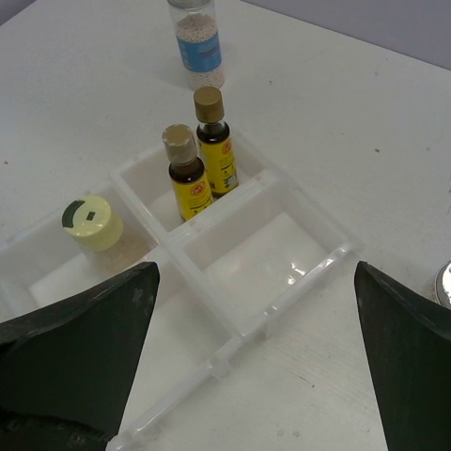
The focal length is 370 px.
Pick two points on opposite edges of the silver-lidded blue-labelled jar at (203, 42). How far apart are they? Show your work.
Real span ~ 5.7 cm
Opposite edges: (178, 46), (218, 40)
Span in pixels = sqrt((218 - 178)**2 + (46 - 40)**2) = 40 px
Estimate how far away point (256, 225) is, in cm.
45.2
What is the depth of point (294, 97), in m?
0.575
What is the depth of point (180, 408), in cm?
37.1
